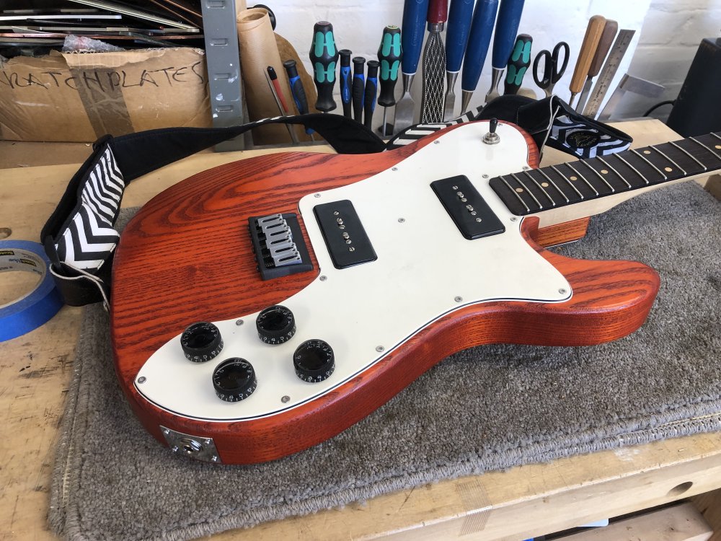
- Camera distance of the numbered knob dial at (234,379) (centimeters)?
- Depth: 49 centimeters.
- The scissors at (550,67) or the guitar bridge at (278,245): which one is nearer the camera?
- The guitar bridge is the nearer one.
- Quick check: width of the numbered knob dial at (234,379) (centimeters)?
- 3 centimeters wide.
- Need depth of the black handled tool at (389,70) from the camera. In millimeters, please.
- It's about 752 millimeters away.
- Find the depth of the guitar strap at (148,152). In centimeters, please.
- Its depth is about 69 centimeters.
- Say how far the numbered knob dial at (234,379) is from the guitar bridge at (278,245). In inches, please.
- Around 5 inches, point to point.
